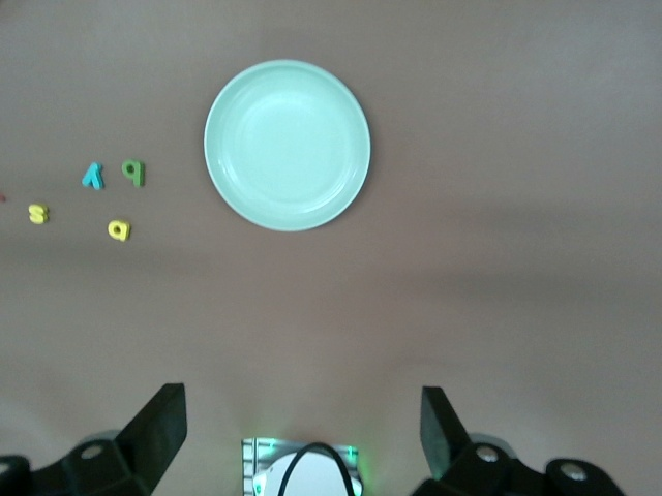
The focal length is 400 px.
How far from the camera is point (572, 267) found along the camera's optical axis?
0.538 metres

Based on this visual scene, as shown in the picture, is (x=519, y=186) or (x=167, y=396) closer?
(x=167, y=396)

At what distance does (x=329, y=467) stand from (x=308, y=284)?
1.069 feet

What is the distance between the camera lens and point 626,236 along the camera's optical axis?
1.707ft

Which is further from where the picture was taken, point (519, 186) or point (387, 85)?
point (519, 186)

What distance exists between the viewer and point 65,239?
55.6 centimetres

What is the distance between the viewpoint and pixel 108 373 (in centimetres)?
63.3

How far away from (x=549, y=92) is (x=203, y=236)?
46.9cm

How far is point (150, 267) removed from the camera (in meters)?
0.566

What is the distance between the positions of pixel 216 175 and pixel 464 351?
428 mm

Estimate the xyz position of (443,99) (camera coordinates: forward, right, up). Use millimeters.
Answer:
(473, 130, 178)

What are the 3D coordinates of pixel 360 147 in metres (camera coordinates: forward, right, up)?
(0.478, 0.032, 0.122)

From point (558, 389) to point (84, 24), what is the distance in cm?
80.4

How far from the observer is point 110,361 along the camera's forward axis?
625 millimetres

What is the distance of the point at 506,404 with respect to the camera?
0.620m

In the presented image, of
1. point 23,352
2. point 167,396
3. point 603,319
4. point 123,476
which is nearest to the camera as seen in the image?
point 123,476

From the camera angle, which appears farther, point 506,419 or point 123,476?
point 506,419

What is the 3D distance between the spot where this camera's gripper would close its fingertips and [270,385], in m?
0.497

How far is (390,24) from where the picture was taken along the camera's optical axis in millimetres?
448

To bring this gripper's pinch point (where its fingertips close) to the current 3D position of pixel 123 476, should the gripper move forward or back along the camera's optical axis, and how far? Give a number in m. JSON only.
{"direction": "back", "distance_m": 0.068}

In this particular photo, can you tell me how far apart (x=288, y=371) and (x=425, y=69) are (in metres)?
0.462

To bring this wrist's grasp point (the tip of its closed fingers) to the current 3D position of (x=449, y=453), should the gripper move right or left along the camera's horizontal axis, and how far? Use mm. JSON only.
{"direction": "right", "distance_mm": 44}

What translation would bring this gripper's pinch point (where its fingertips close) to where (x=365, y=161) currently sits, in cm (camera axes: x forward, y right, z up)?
(31.5, 4.9, 16.5)

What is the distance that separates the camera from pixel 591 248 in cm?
52.8

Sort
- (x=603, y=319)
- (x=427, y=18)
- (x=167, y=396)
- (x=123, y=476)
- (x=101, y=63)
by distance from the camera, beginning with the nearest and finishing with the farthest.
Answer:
(x=123, y=476) < (x=167, y=396) < (x=427, y=18) < (x=101, y=63) < (x=603, y=319)

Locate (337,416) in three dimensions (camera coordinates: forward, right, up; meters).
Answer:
(0.643, 0.007, -0.270)

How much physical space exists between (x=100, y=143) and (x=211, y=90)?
0.533ft
